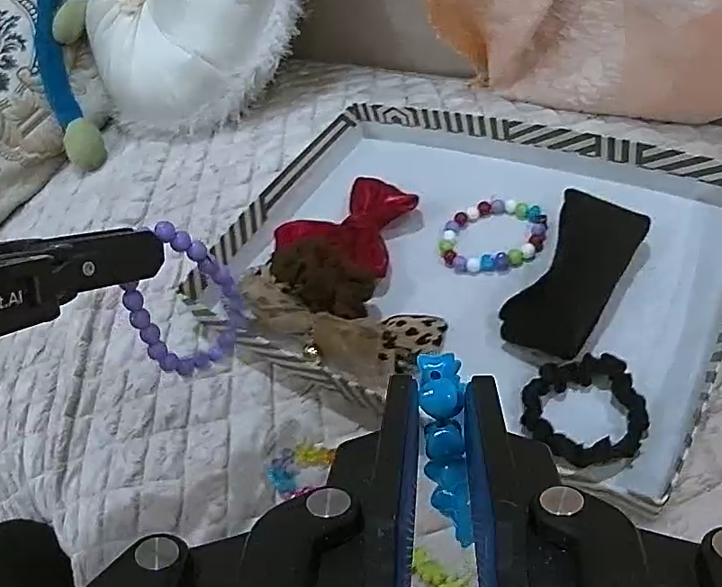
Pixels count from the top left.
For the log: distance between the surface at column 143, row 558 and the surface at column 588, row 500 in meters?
~0.067 m

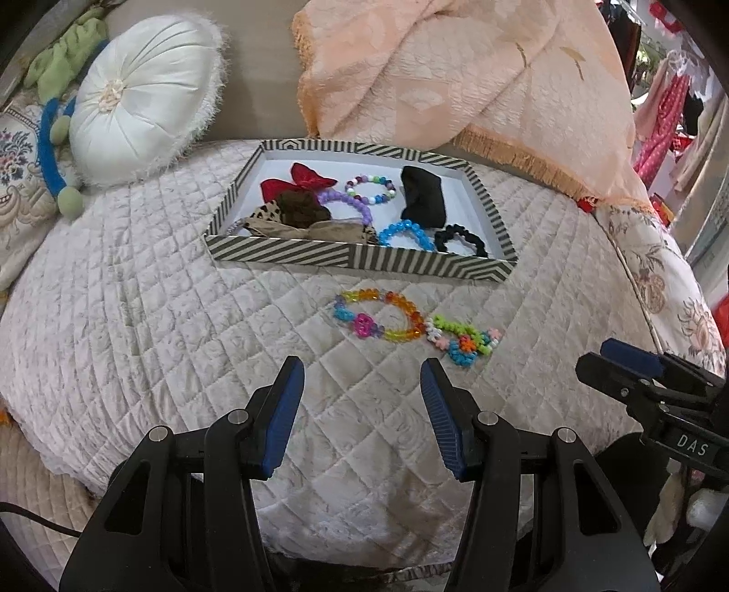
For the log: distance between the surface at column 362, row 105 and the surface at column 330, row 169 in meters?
~0.171 m

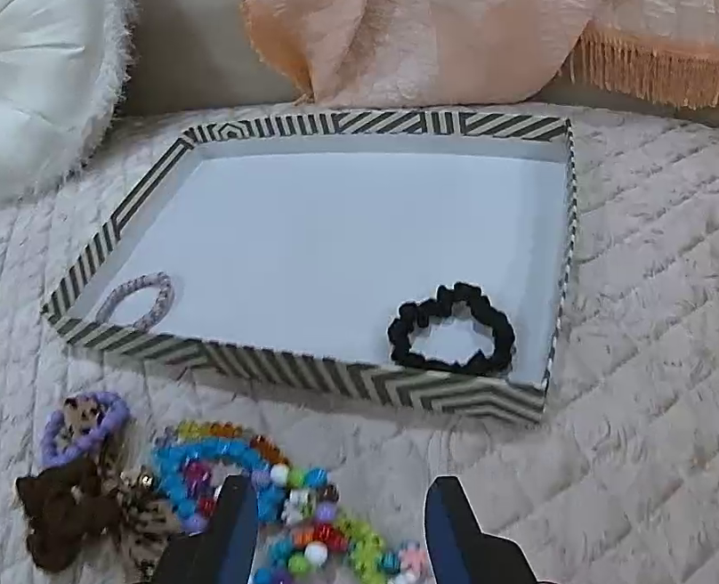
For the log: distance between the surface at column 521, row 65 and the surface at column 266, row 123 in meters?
~0.219 m

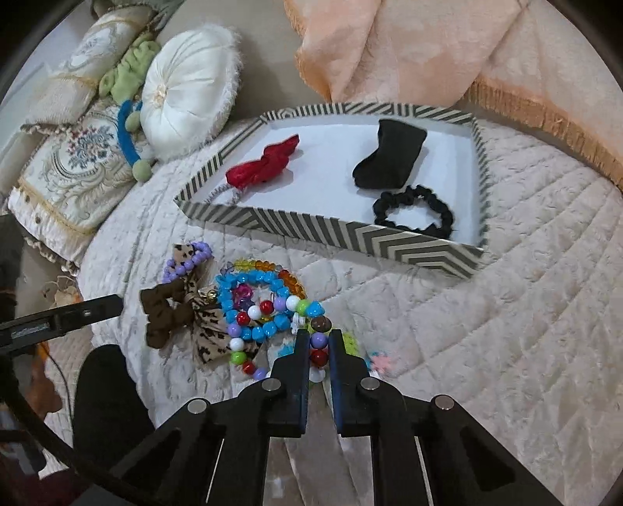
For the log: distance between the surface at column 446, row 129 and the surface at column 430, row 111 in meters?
~0.031 m

